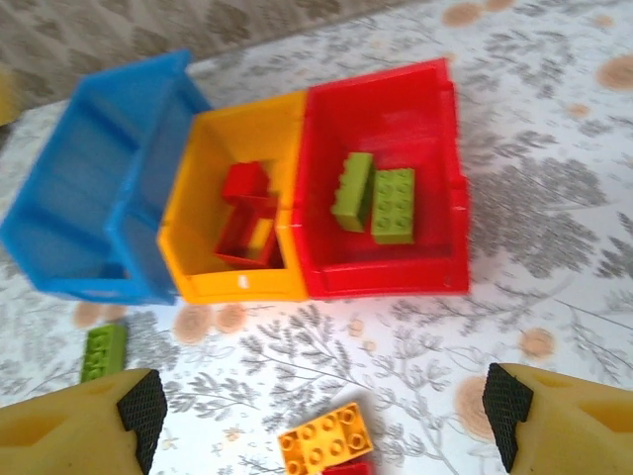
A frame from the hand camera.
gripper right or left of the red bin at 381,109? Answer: Left
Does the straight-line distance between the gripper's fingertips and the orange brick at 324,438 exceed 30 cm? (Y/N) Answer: N
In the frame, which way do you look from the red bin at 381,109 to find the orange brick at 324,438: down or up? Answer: Down
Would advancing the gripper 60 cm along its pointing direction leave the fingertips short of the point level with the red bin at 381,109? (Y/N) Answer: N
